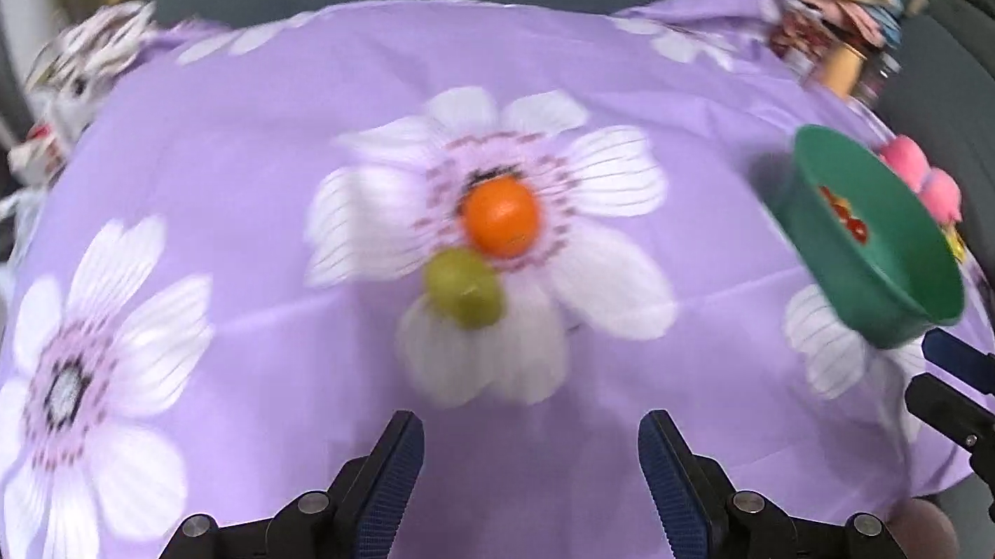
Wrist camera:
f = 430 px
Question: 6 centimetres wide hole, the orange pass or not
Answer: Yes

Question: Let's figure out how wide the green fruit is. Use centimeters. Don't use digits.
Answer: Four centimetres

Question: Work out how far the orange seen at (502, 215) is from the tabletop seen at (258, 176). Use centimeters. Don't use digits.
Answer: Seventeen centimetres

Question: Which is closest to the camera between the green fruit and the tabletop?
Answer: The green fruit

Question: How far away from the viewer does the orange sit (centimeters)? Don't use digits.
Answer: Twenty-two centimetres

